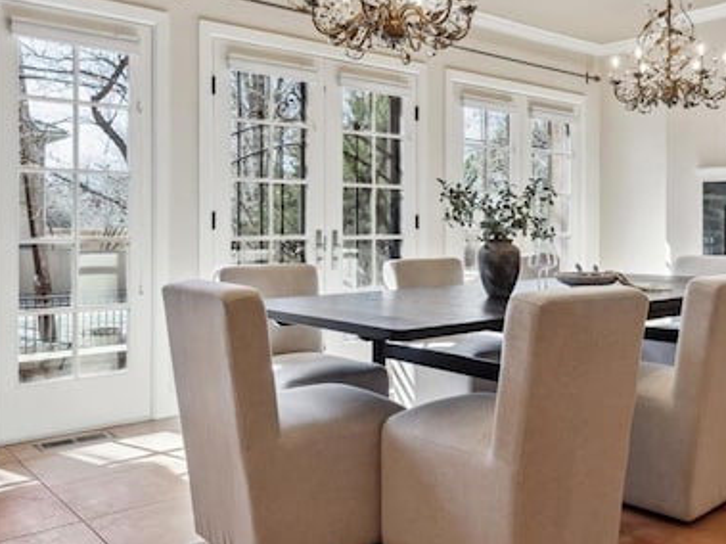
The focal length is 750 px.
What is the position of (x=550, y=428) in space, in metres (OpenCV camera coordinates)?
(0.50, 0.41, 1.96)

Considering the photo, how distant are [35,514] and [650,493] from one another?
2245 millimetres

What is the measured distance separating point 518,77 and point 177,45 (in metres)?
2.81

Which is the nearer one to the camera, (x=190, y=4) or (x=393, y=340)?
(x=393, y=340)

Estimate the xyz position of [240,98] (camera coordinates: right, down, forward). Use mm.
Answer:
(-719, -1036, 4541)

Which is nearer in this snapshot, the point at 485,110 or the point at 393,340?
the point at 393,340

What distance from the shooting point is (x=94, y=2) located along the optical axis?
399 centimetres

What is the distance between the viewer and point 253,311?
84.9 inches

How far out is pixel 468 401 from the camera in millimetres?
2433

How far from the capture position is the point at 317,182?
4833 mm

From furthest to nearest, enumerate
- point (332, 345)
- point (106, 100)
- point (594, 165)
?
point (594, 165)
point (332, 345)
point (106, 100)

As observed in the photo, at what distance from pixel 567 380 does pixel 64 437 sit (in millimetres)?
2910

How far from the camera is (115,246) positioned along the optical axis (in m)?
4.18

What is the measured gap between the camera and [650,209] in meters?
6.15

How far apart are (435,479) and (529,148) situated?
14.4ft

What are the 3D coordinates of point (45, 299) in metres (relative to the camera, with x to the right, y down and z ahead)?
(-1.58, 0.13, 4.00)

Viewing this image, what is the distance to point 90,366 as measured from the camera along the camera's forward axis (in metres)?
4.15

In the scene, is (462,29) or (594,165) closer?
(462,29)

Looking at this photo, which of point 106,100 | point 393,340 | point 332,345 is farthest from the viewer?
point 332,345

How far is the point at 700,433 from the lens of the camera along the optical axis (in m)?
2.50

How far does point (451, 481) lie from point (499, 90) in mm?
4281

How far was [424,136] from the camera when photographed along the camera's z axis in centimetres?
533

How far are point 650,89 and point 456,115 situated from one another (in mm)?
1767
